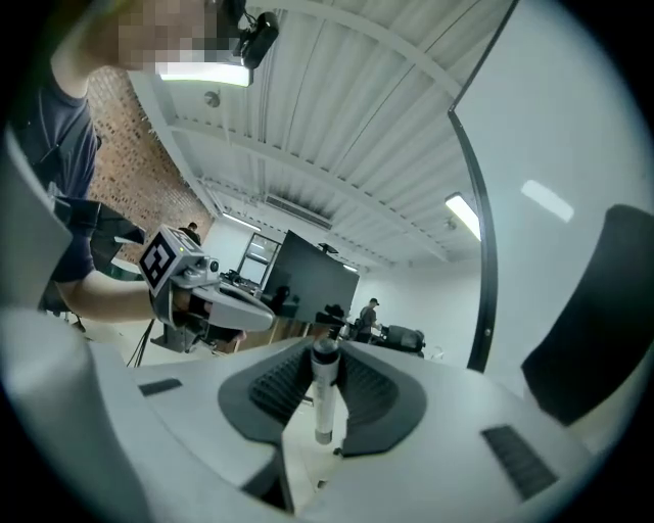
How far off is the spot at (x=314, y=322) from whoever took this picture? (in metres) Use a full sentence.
The distance from the camera to the spot at (x=314, y=322) is 1.50 m.

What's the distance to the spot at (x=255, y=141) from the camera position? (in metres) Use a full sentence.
Judging by eye, the spot at (x=255, y=141) is 1.71 m from the camera.

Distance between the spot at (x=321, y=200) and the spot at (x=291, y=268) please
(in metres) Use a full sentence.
Measured in 3D, the distance from the spot at (x=321, y=200) to the spot at (x=291, y=268) is 1.91 m.

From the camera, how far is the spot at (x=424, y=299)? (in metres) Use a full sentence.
In this image, the depth of the spot at (x=424, y=299) is roughly 3.02 m.

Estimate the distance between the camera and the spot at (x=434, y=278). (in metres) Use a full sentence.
Judging by eye, the spot at (x=434, y=278) is 2.97 m from the camera.

